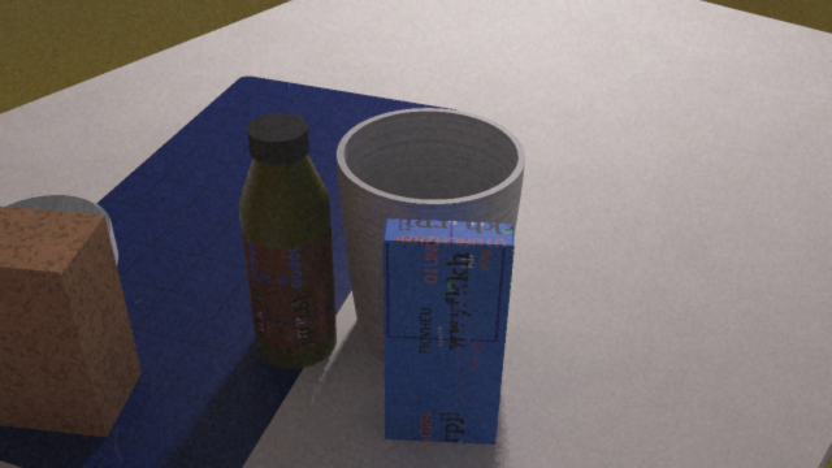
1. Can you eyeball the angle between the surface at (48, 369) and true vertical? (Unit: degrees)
0 deg.
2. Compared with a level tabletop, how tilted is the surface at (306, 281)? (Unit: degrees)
90 deg.
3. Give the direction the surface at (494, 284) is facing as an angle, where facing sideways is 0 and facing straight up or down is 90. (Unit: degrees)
0 deg.
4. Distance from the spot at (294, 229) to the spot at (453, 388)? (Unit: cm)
11.2 cm.
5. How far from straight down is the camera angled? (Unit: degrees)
54 deg.
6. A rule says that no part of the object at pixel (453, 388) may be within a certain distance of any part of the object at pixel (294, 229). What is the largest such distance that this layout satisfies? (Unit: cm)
5.6 cm.
